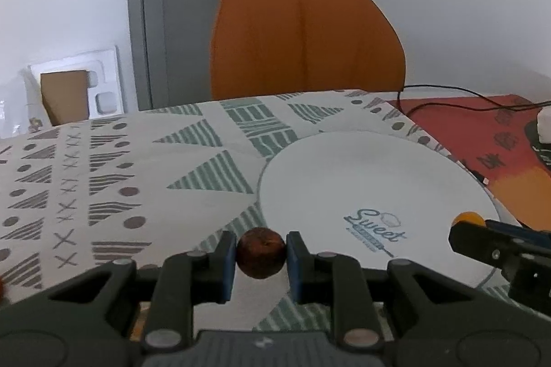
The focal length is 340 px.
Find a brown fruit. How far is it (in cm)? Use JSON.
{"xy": [261, 252], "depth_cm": 13.6}
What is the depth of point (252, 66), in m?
0.659
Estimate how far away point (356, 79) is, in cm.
76.5
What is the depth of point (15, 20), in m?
1.152
